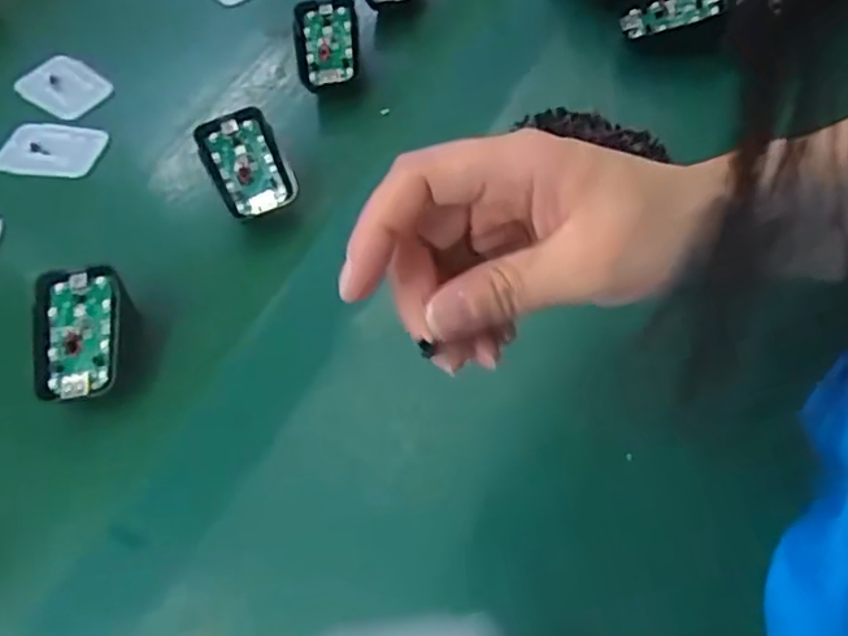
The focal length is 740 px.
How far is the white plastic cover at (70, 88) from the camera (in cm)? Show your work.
Edges: (14, 85), (113, 91)
True span ≈ 7.2 cm
Span in pixels = √((113 − 14)² + (91 − 85)²) = 99 px
Depth = focal length × true span ÷ span in pixels = 740 × 7.2 ÷ 99 = 53.8 cm
